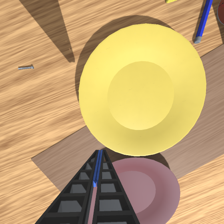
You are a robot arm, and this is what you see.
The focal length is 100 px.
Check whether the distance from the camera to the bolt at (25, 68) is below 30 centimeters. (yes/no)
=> yes
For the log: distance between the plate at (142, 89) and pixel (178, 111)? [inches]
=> roughly 3.6 inches
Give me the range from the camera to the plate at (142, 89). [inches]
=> roughly 7.9 inches
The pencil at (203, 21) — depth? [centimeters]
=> roughly 18.1 centimeters
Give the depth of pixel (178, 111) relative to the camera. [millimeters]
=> roughly 210 millimeters
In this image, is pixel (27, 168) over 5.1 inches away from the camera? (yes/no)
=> yes
